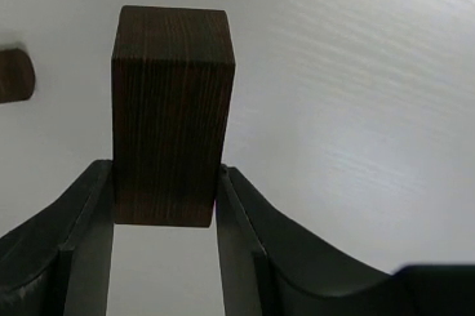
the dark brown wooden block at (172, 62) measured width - 0.029 m.
